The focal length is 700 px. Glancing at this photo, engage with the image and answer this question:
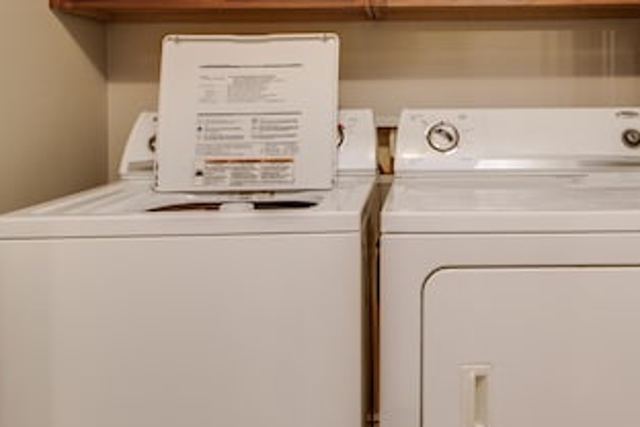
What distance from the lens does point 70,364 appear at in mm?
1411

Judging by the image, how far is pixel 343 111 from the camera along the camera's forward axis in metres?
2.09

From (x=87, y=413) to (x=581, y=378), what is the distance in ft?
3.00

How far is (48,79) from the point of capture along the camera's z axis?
1.97 m

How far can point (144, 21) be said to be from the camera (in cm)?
230

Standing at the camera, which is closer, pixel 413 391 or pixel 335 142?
pixel 413 391

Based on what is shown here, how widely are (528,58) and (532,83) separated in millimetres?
81

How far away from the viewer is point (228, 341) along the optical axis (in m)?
1.37

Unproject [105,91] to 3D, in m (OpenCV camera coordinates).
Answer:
(-0.67, -0.40, 2.35)

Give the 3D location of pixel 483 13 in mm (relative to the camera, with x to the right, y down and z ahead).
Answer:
(509, -626, 2091)

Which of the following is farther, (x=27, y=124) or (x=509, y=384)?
(x=27, y=124)

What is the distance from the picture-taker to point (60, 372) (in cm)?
141

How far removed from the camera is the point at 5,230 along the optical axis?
1.40 metres

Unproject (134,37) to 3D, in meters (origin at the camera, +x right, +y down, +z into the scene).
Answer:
(-0.58, -0.57, 2.32)

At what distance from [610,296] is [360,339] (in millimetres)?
477

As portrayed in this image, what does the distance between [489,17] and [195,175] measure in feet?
3.43

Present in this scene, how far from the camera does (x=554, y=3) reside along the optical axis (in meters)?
1.83

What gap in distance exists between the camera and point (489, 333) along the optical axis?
129cm

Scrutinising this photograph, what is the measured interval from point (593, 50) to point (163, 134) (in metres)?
1.33

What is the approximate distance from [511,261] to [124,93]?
5.00ft

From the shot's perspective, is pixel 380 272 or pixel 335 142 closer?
pixel 380 272
